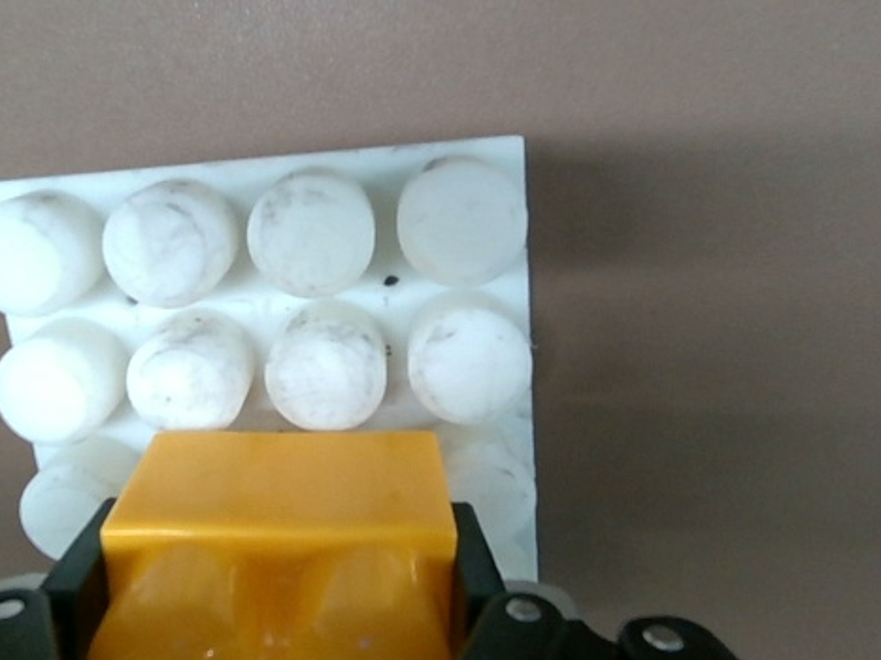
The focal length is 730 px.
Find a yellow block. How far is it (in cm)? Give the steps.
Position in the image: (272, 555)
Edge pixels: (108, 566), (451, 566)
Size in pixels = 451 - 108 = 343 px
Physical size ~ 6.0 cm
Distance from the camera = focal length * physical size / size in pixels = 730 * 6.0 / 343 = 12.8 cm
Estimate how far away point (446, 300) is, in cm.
16.7
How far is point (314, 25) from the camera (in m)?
0.164
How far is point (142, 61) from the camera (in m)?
0.169
